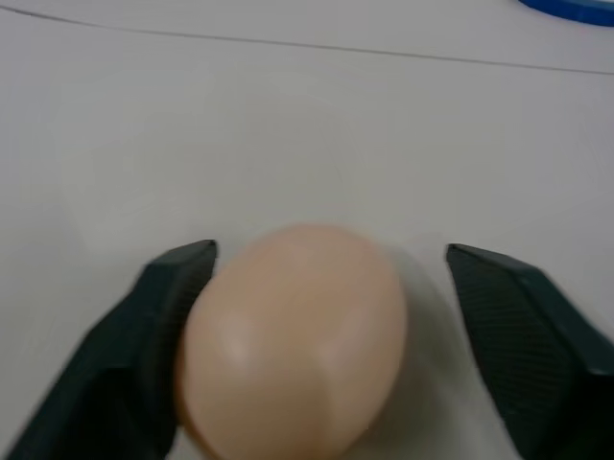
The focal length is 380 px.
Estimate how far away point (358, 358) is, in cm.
6.7
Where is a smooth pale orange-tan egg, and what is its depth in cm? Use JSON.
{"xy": [291, 355], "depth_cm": 6.4}
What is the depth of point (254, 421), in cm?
6.2
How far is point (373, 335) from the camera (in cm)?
7.0
